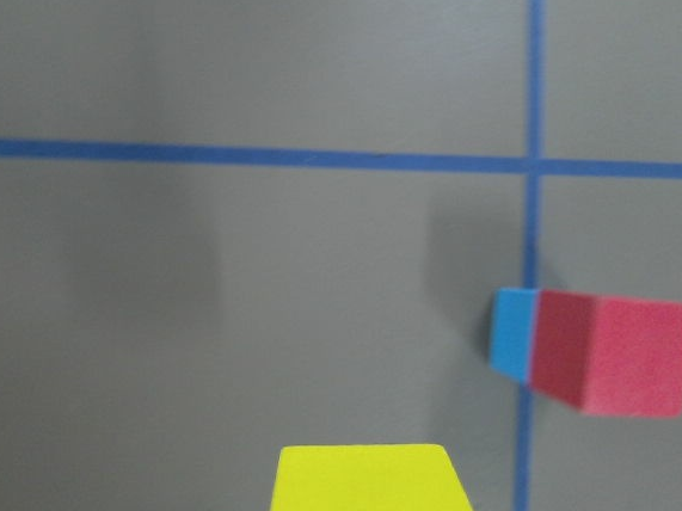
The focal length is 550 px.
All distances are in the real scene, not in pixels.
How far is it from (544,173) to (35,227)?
0.30 m

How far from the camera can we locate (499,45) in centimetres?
34.0

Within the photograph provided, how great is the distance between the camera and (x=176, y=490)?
12.32 inches

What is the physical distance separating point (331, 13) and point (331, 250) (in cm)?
13.8

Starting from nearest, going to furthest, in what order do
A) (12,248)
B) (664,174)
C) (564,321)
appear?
(564,321) → (12,248) → (664,174)

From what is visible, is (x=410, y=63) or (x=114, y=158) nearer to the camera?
(x=114, y=158)

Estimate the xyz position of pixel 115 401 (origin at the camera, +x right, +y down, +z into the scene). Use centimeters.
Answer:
(-12.6, 8.2, 30.7)

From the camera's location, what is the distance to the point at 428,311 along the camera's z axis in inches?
13.21

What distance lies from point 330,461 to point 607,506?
0.28 m

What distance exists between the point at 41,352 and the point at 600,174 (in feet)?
1.14

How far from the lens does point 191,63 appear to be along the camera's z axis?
0.31 m

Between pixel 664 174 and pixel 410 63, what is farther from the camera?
pixel 664 174

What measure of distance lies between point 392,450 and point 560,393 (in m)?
0.14

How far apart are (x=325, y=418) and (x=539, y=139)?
0.21 meters

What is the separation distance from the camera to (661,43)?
35.8cm

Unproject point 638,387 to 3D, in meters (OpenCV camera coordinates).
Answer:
(0.133, 0.059, 0.251)

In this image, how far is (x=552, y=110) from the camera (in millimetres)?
346

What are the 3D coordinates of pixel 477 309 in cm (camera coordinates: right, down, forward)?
(8.3, 3.3, 34.0)

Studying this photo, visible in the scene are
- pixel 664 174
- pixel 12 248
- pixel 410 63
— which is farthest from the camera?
pixel 664 174

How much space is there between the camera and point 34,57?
297 millimetres

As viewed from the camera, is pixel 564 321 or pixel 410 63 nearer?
pixel 564 321

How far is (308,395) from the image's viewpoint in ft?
1.06

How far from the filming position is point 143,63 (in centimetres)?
30.7
